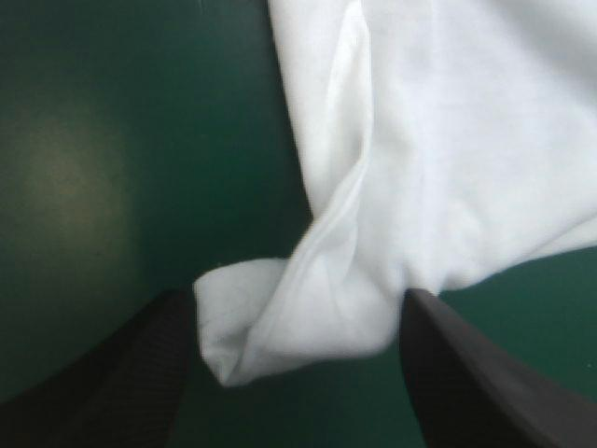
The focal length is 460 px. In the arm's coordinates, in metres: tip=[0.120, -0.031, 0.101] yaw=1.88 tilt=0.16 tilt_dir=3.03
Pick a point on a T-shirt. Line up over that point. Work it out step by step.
T-shirt: at (307, 318)
Going straight down, the gripper lands at: (300, 322)
Offset right in the image ≈ 0.002 m
Offset up in the image ≈ 0.003 m
Image right, in the arm's axes = (cos(yaw), sin(yaw)) = (cos(1.88), sin(1.88)) = (-0.304, 0.953)
Image up, in the arm's axes = (-sin(yaw), cos(yaw)) = (-0.953, -0.304)
Move = offset right × image right + offset up × image up = 0.002 × (-0.304, 0.953) + 0.003 × (-0.953, -0.304) = (-0.003, 0.001) m
New position = tip + move = (0.120, -0.031) + (-0.003, 0.001) = (0.117, -0.030) m
Distance to move = √((-0.003)² + 0.001²) = 0.003 m
Lined up before moving (within 0.02 m)? 0.003 < 0.02, so yes
